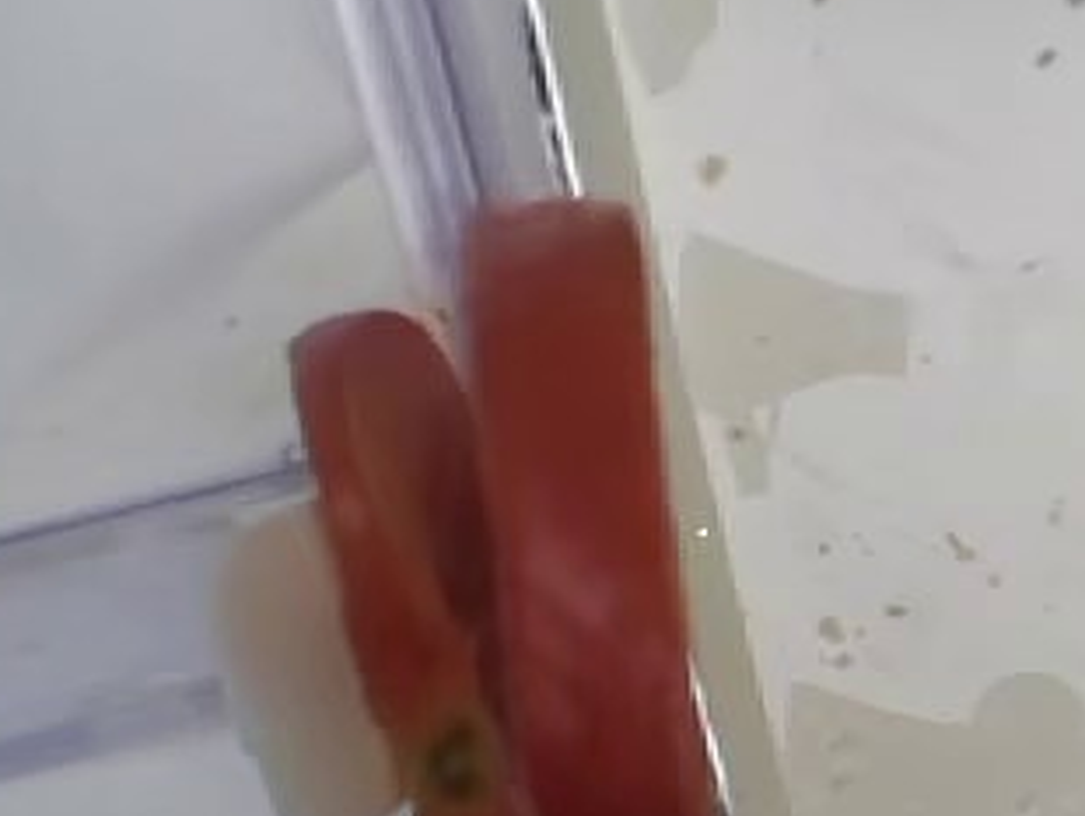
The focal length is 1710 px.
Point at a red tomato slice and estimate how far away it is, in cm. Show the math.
Pixel: (603, 726)
Edges: (503, 621), (680, 597)
Span in the image = sqrt((680 - 503)^2 + (621 - 597)^2) = 179 px
Actual span ≈ 1.1 cm
Distance from the camera = focal length * actual span / span in the image = 1710 * 1.1 / 179 = 10.5 cm
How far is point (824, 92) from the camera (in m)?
0.223
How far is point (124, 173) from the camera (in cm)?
22.5
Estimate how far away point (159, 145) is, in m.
0.224
